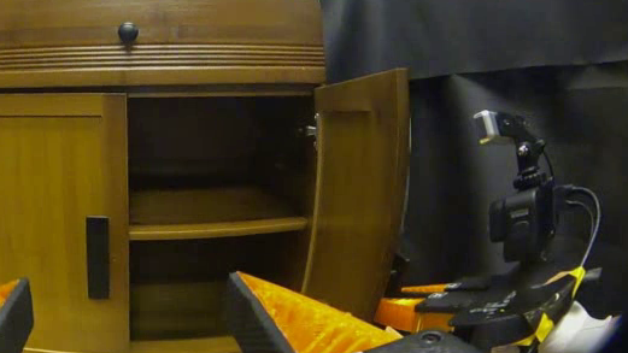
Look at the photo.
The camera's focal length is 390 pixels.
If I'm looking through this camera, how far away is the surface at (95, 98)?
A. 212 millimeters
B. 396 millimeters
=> B. 396 millimeters
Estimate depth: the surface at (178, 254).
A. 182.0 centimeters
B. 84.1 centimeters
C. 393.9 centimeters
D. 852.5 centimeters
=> B. 84.1 centimeters
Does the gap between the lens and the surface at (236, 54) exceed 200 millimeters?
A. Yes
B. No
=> A. Yes
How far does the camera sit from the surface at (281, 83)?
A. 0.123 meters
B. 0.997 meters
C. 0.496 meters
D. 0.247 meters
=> C. 0.496 meters
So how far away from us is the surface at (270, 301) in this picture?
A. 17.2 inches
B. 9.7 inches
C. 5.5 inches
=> C. 5.5 inches
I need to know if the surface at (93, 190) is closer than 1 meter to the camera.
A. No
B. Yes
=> B. Yes
